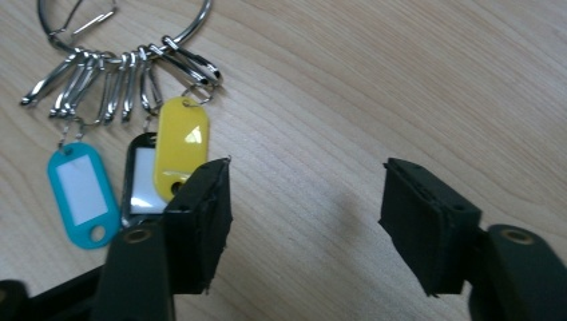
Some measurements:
The blue tag at column 80, row 190 sits 4.8 in from the camera.
Measured in 3D, the distance from the yellow tag at column 182, row 143 to the blue tag at column 80, row 190 is 1.8 in.
Physically, the blue tag at column 80, row 190 is about 1.9 in in length.
